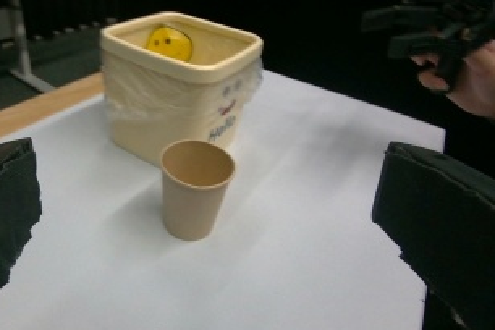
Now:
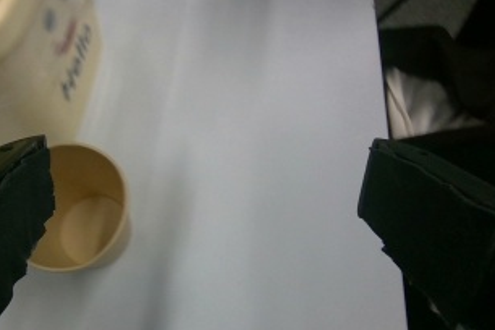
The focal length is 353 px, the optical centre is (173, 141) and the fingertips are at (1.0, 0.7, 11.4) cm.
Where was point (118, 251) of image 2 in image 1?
[199, 236]
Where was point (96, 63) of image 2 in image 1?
[229, 141]
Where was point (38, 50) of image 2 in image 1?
[216, 97]
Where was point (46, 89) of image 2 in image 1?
[206, 123]
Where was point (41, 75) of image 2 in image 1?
[209, 111]
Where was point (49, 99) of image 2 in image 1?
[203, 129]
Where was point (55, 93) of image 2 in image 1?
[207, 129]
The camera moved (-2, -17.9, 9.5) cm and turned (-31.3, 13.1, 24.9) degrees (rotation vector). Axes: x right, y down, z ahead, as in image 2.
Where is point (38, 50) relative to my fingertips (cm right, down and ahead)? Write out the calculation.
Match in image 1: (216, 97)
Lens distortion: small
Without the rotation = (216, 97) rotated by (31.3, -13.1, -24.9) degrees = (56, -133)
Shift in y = -133 − 50 = -183 px
Pixels from centre = -133 − 141 = -274 px
Depth = (focal length × move down − pixels from centre × move ahead) ÷ shift = (353 × (-17.9) − (-274) × 9.5) ÷ (-183) = (-6318.7 − (-2603)) ÷ (-183) = -3715.7 ÷ (-183) = 20.3 cm
Right of the camera = (x − centre x) × depth ÷ focal length = (38 − 173) × 20.3 ÷ 353 = -7.8 cm
Down from the camera = (y − centre y) × depth ÷ focal length = (50 − 141) × 20.3 ÷ 353 = -5.2 cm
Offset = (right, down, depth) − fingertips = (-7.8, -5.2, 20.3) − (1.0, 0.7, 11.4) = (-8.8, -5.9, 8.9) cm
If I closed now, would that point be between the fingertips? no
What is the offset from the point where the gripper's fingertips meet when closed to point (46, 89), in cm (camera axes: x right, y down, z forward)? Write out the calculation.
Match in image 1: (206, 123)
Lens distortion: small
Without the rotation = (206, 123) rotated by (31.3, -13.1, -24.9) degrees = (62, -90)
Shift in y = -90 − 89 = -179 px
Pixels from centre = -90 − 141 = -231 px
Depth = (focal length × move down − pixels from centre × move ahead) ÷ shift = (353 × (-17.9) − (-231) × 9.5) ÷ (-179) = (-6318.7 − (-2194.5)) ÷ (-179) = -4124.2 ÷ (-179) = 23.0 cm
Right of the camera = (x − centre x) × depth ÷ focal length = (46 − 173) × 23.0 ÷ 353 = -8.3 cm
Down from the camera = (y − centre y) × depth ÷ focal length = (89 − 141) × 23.0 ÷ 353 = -3.4 cm
Offset = (right, down, depth) − fingertips = (-8.3, -3.4, 23.0) − (1.0, 0.7, 11.4) = (-9.3, -4.1, 11.6) cm
If I closed now, would that point be between the fingertips? no
